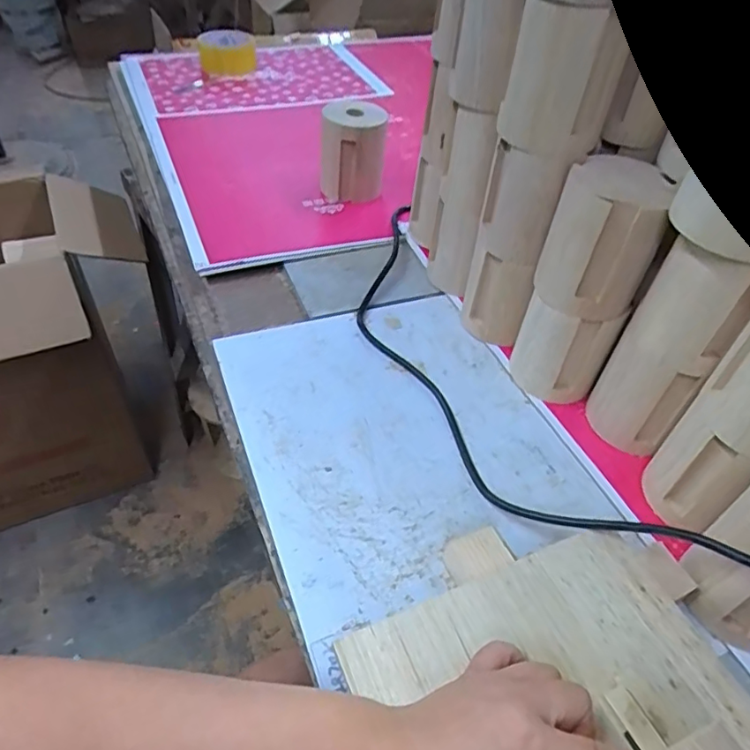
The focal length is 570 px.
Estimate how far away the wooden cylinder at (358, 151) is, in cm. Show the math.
Edges: (354, 99), (351, 202)
Real size ≈ 13.3 cm
Apparent size = √((354 − 351)² + (202 − 99)²) = 103 px
Depth = focal length × real size ÷ apparent size = 570 × 13.3 ÷ 103 = 73.6 cm
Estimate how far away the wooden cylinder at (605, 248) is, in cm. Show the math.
Edges: (634, 158), (581, 319)
Real size ≈ 13.2 cm
Apparent size = √((634 − 581)² + (319 − 158)²) = 169 px
Depth = focal length × real size ÷ apparent size = 570 × 13.2 ÷ 169 = 44.5 cm
